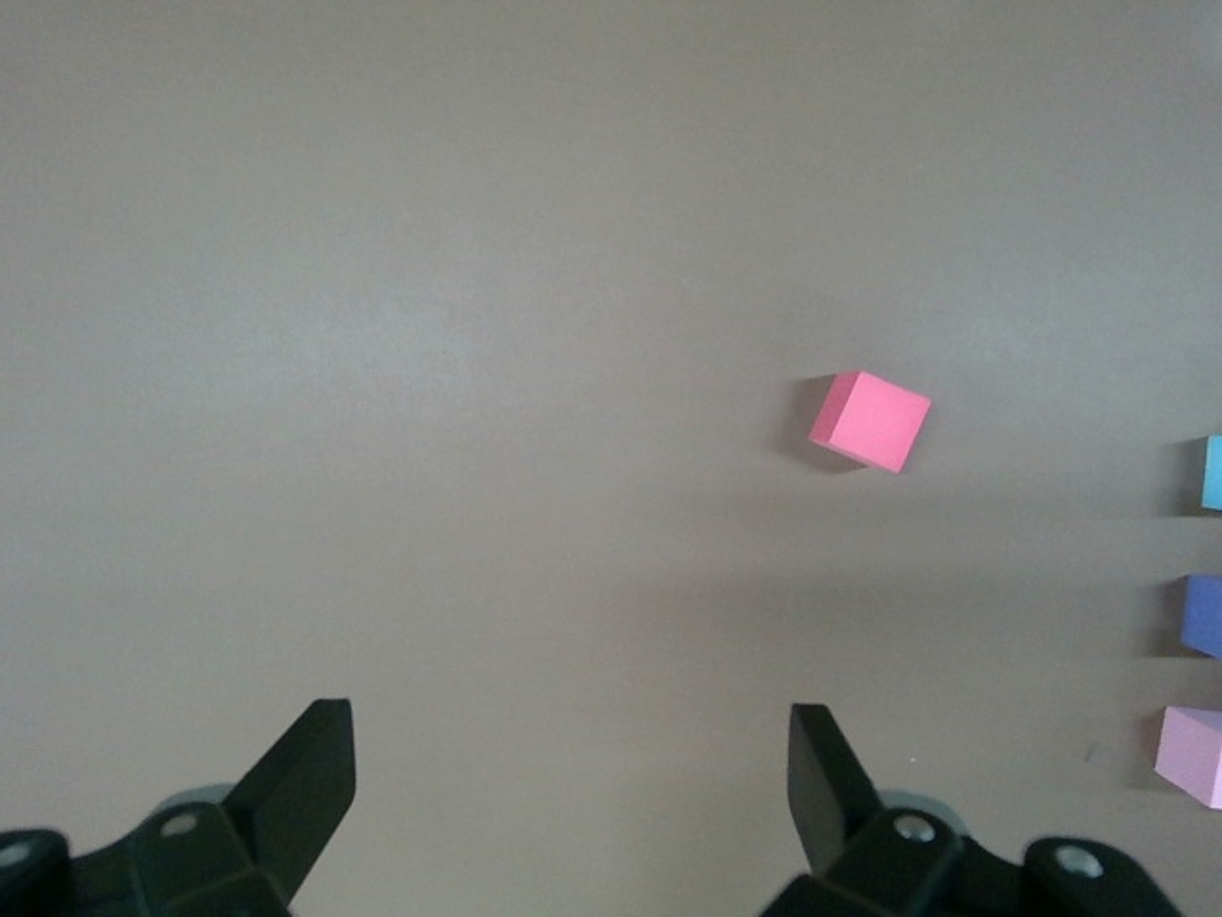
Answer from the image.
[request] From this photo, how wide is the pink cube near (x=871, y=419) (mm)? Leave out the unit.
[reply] 72
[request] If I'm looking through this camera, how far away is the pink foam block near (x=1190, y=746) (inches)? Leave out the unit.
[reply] 24.1
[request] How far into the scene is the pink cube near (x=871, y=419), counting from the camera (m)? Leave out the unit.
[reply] 0.558
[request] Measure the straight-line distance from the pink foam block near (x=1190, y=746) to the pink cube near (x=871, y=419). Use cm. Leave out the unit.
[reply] 39.5
